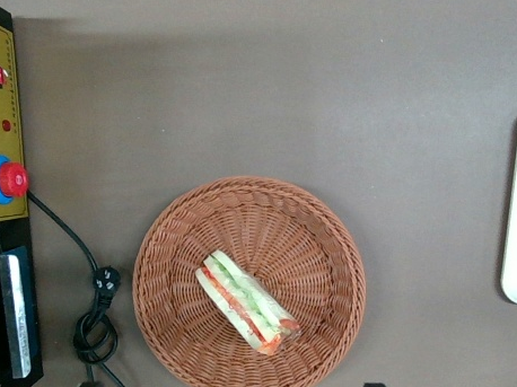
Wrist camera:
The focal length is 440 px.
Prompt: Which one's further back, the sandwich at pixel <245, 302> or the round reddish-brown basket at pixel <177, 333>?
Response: Probably the round reddish-brown basket.

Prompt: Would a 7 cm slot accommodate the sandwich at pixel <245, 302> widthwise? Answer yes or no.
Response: Yes.

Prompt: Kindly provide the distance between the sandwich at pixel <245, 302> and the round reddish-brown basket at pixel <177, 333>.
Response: Looks like 13.4 cm.

